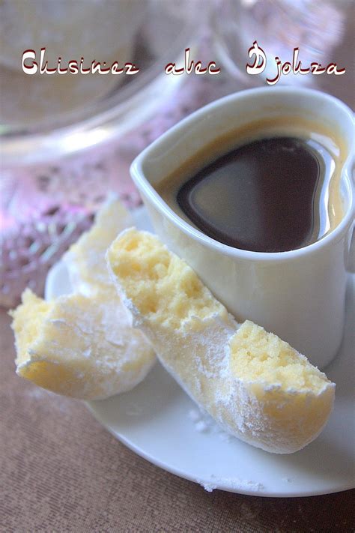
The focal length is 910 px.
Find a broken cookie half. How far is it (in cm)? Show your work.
Pixel: (219, 351)
Endpoints: (111, 246), (311, 439)
Span in the image = √((311 - 111)² + (439 - 246)²) = 278 px
Real span ≈ 7.0 cm
Distance = focal length × real span / span in the image = 910 × 7.0 / 278 = 22.9 cm
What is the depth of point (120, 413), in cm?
24.7
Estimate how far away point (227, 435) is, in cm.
23.9
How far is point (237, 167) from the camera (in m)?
0.247
